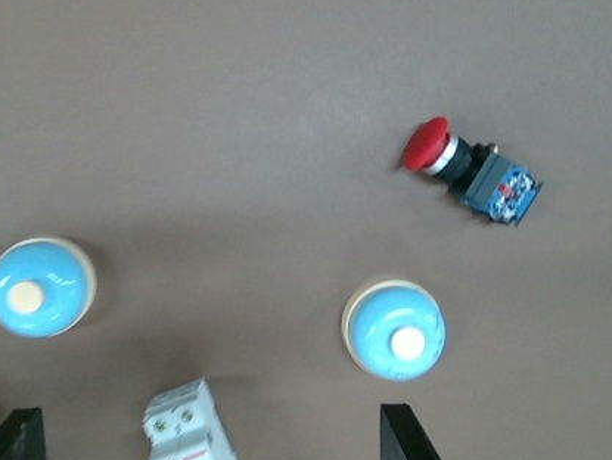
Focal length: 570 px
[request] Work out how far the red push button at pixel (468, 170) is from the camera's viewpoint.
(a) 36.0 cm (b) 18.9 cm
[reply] a
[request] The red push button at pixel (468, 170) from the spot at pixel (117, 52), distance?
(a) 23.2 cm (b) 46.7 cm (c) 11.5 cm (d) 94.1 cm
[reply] a
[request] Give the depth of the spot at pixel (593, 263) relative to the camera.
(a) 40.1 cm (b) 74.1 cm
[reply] a
